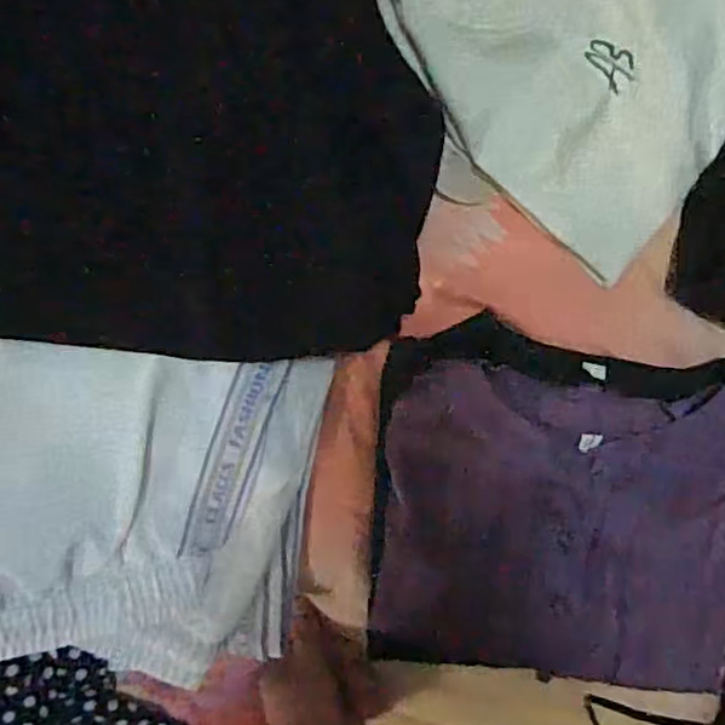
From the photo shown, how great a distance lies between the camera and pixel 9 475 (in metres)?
0.44

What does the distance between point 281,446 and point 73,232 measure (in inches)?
6.97

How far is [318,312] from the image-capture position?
475mm

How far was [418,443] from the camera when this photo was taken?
0.47 metres

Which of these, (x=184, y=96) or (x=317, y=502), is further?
(x=317, y=502)

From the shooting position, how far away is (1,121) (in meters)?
0.40

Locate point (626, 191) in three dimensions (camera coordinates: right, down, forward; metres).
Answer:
(0.176, -0.112, 0.489)

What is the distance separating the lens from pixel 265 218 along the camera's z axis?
0.45m

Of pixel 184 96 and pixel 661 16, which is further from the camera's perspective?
pixel 661 16

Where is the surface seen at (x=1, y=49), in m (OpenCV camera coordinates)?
(-0.183, -0.159, 0.391)

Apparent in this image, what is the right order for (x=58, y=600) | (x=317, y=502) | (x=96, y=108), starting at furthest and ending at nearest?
(x=317, y=502)
(x=58, y=600)
(x=96, y=108)

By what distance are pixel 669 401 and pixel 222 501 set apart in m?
0.30

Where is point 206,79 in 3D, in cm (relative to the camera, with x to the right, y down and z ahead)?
(-8.5, -15.4, 41.6)

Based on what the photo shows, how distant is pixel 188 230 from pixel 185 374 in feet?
0.28

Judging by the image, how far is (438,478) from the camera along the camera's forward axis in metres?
0.48

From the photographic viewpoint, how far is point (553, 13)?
0.45 m

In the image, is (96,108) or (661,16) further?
(661,16)

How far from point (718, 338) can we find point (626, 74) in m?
0.19

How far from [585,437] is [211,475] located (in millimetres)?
244

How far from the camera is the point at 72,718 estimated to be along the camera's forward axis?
1.606ft

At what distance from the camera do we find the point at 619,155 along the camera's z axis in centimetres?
48.2

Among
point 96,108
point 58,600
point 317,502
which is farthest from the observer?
point 317,502

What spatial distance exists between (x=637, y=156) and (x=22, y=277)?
386 millimetres
